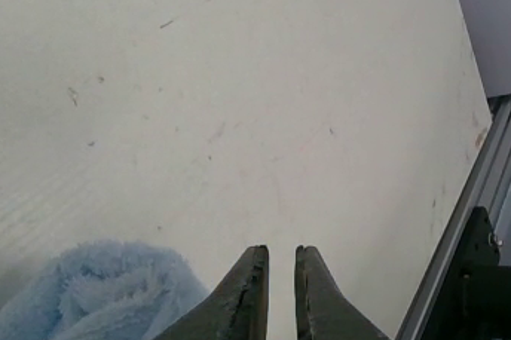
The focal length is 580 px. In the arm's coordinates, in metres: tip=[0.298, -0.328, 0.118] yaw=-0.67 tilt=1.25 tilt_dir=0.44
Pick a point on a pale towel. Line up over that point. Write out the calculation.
Pale towel: pixel (85, 308)
Where the gripper would land: (51, 253)
Error right in the image ≈ -0.007 m (measured parallel to the ground, though from here the point appears right of the landing spot)
Error up in the image ≈ -0.017 m
Image right, in the arm's axes = (cos(yaw), sin(yaw)) = (cos(-0.67), sin(-0.67)) = (0.784, -0.621)
Image up, in the arm's axes = (-sin(yaw), cos(yaw)) = (0.621, 0.784)
Move = error right · image right + error up · image up = -0.007 · (0.784, -0.621) + (-0.017) · (0.621, 0.784) = (-0.016, -0.009) m
Goal = tip + move = (0.298, -0.328) + (-0.016, -0.009) = (0.282, -0.337) m
Length of the move = √((-0.016)² + (-0.009)²) = 0.018 m
Lined up before moving (within 0.02 m)? 0.018 < 0.02, so yes
